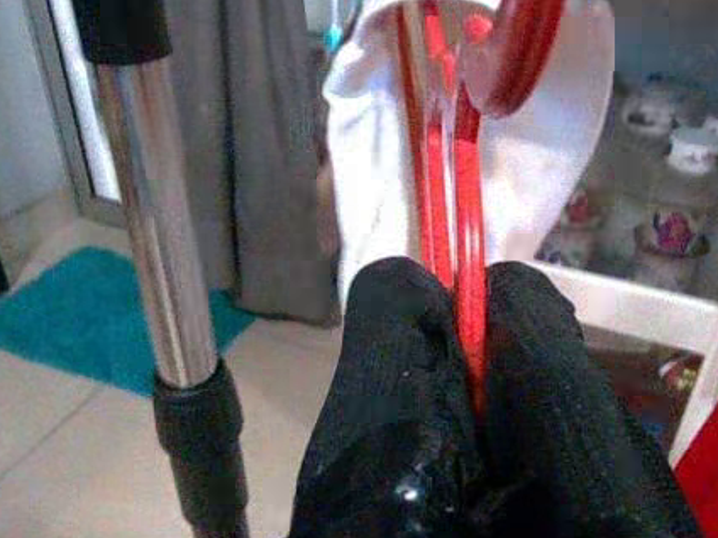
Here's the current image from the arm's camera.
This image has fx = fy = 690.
pixel (471,193) distance from lens: 10cm
farther target (pixel (491,320), pixel (590,300)): Pixel (590,300)
camera range to pixel (429,406): 6cm
viewer distance to pixel (185,396): 29cm
pixel (292,107) camera depth: 106cm
